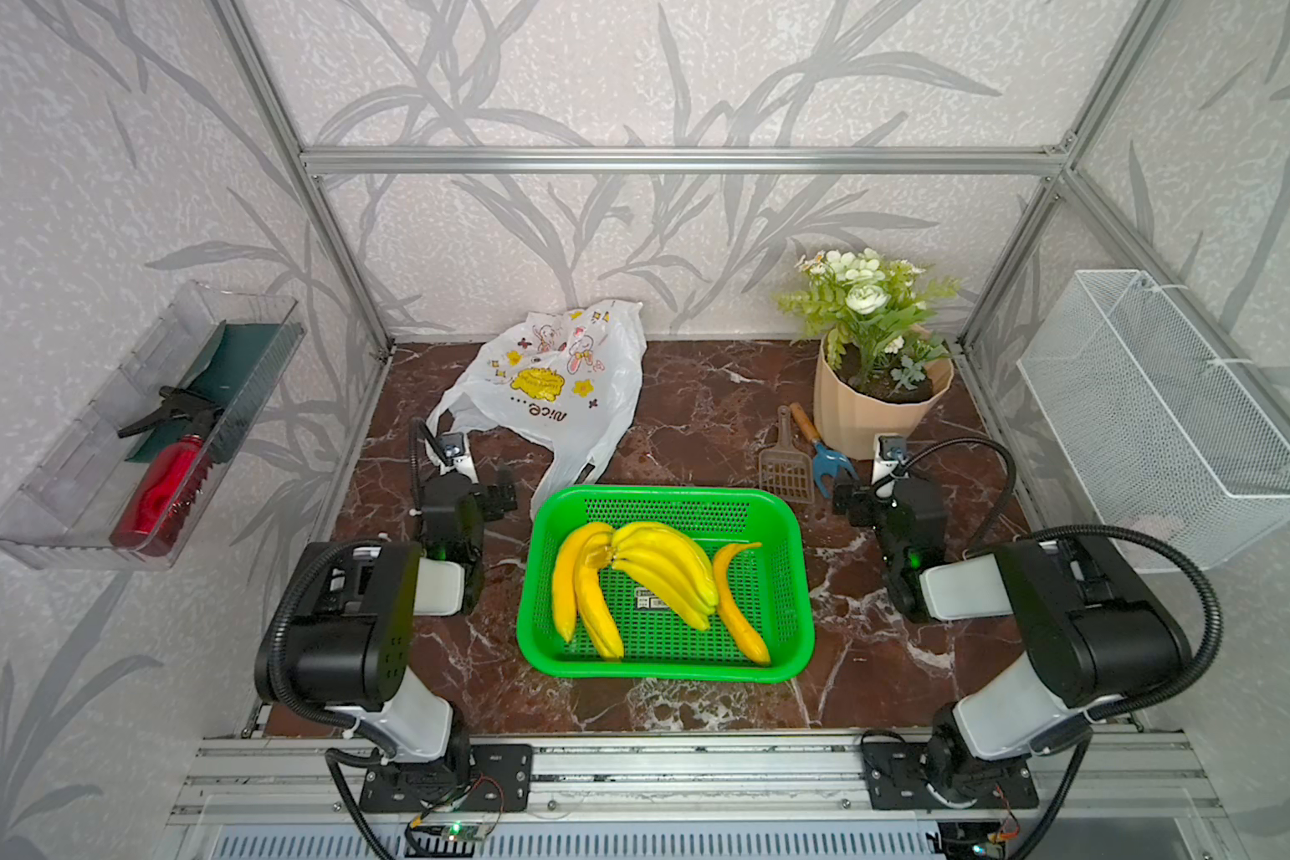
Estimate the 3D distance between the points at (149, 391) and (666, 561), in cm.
65.2
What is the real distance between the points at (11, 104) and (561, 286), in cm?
75.1
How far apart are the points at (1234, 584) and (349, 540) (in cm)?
117.9
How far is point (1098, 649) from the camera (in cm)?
46.0
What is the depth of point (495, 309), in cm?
121.7
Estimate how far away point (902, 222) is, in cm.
107.1
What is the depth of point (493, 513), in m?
0.884
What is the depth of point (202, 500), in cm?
63.1
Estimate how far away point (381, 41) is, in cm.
84.3
